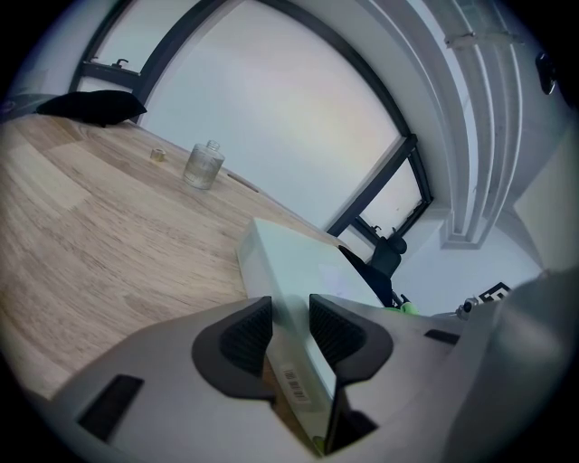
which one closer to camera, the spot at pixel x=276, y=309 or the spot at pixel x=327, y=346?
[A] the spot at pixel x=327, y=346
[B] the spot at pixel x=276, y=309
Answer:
A
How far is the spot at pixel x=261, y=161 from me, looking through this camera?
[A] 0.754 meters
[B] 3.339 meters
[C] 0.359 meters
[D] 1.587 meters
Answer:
A
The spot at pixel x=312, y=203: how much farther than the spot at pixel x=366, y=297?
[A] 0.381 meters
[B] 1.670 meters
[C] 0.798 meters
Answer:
C
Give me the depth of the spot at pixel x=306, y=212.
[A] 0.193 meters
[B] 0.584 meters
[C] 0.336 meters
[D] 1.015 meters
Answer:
D
